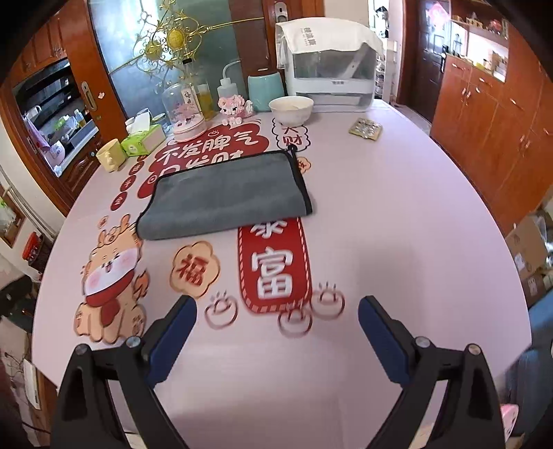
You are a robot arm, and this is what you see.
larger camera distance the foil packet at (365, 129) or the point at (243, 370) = foil packet at (365, 129)
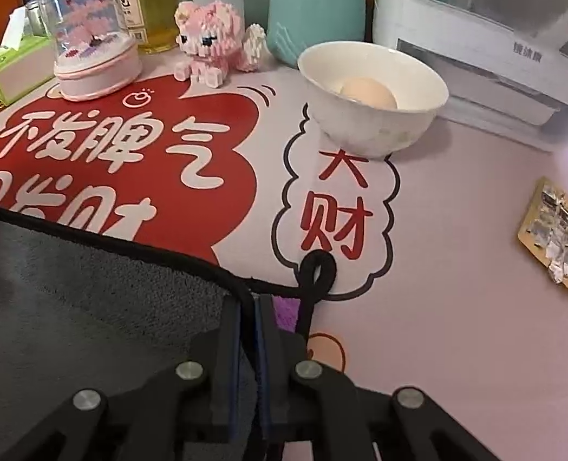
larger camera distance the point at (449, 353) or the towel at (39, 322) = point at (449, 353)
